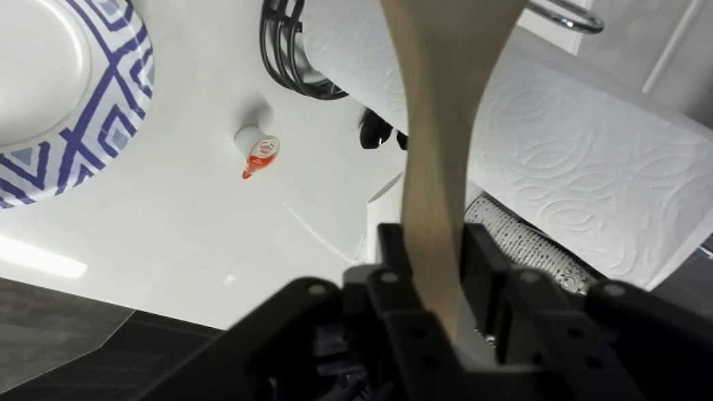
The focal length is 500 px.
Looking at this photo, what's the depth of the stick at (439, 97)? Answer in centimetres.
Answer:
16.1
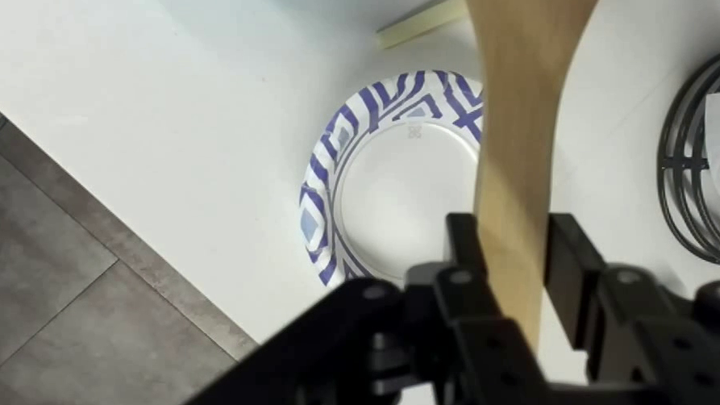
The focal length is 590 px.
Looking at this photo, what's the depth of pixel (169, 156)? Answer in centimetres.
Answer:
33.0
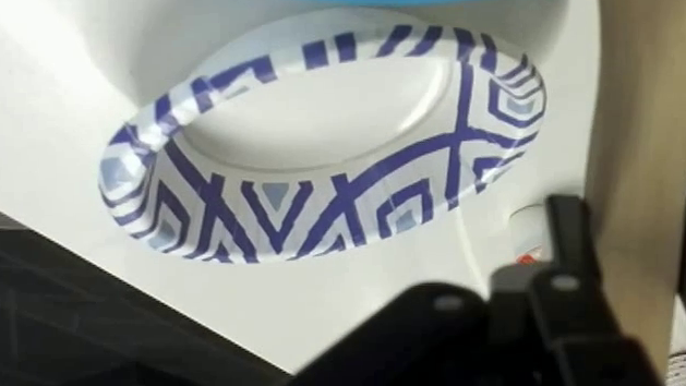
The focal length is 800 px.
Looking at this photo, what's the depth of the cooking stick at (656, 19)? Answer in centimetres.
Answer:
14.4
